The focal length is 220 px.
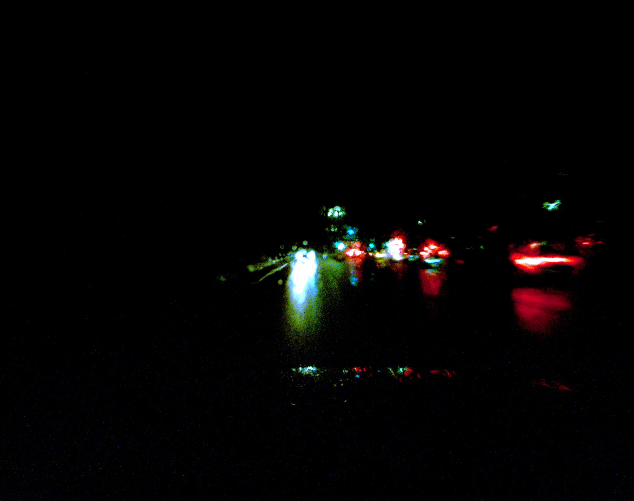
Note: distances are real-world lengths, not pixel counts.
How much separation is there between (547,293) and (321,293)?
303 inches

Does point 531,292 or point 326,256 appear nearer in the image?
point 531,292

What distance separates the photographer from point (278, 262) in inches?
1019

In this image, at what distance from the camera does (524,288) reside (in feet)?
27.2

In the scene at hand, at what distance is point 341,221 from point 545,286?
22.3 metres

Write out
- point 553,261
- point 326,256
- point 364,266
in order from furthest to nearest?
point 326,256, point 364,266, point 553,261

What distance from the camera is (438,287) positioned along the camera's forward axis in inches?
362

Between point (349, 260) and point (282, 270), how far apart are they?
40.8ft

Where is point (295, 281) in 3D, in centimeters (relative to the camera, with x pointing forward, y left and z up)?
(1185, 120, -154)

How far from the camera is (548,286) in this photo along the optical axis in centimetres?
828

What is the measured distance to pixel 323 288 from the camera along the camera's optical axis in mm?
9685

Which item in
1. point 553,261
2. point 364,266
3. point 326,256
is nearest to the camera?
point 553,261

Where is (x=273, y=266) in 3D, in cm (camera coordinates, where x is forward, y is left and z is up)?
(2066, 415, -122)

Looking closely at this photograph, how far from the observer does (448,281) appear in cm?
1058

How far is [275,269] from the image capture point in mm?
17997

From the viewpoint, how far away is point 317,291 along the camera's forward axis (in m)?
8.95

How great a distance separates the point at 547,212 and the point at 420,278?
3036 cm

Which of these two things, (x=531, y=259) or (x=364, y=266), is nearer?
(x=531, y=259)

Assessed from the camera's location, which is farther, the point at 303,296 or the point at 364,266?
the point at 364,266

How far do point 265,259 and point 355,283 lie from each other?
1032 cm

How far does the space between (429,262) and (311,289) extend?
456 inches

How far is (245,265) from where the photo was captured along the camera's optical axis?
13546mm

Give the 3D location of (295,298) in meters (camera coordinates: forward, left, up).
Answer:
(7.76, 0.78, -1.59)
